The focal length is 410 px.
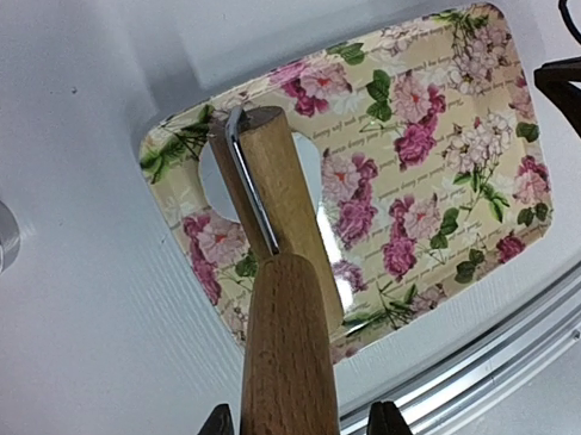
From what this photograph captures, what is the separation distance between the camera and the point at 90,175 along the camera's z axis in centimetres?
24.8

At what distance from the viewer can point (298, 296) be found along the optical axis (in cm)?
11.8

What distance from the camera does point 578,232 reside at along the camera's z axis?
35.5 centimetres

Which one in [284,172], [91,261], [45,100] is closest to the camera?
[284,172]

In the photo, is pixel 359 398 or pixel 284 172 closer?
pixel 284 172

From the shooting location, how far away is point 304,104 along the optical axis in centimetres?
26.6

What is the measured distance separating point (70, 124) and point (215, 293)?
0.15 meters

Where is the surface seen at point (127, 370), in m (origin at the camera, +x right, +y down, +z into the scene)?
(-0.127, 0.118, 0.283)

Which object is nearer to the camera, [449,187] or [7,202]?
[7,202]

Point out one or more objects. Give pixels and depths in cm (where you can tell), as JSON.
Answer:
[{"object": "roller", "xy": [282, 296], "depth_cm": 11.9}, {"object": "wrapper", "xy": [214, 182]}]

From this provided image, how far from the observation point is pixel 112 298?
26.9cm

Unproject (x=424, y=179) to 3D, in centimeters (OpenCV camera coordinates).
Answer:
(10.1, -2.9, 29.5)

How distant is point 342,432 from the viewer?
1.076ft

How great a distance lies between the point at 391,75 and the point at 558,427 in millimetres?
510

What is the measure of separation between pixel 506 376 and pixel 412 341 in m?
0.13

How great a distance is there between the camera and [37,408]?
0.27 metres

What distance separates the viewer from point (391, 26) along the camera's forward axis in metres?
0.26

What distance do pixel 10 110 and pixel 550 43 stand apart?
0.45 m
